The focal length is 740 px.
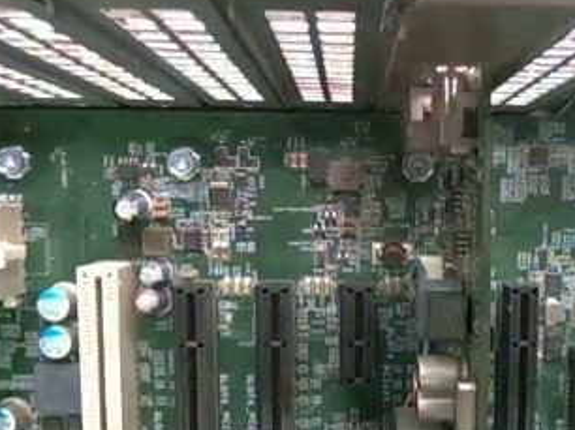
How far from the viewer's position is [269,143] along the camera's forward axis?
0.625 feet

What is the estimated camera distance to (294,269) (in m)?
0.190

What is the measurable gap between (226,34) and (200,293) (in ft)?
0.297

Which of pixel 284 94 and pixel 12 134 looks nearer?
pixel 284 94

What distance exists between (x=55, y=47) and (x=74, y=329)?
89mm

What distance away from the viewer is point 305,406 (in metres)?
0.190

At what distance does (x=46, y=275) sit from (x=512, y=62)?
0.129 m

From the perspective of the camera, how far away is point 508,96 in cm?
15.8

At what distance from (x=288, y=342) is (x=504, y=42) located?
108mm

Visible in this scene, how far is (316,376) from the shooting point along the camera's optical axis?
0.621 feet

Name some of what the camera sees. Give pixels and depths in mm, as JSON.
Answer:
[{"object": "motherboard", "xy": [271, 198], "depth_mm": 190}]

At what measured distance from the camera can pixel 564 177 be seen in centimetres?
18.4

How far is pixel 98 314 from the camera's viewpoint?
0.598 ft

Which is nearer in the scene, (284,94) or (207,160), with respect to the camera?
(284,94)

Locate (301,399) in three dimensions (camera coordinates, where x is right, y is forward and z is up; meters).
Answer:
(0.004, 0.190, -0.048)

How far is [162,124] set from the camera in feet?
0.632

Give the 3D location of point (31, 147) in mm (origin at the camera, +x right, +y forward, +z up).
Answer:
(-62, 195, 16)
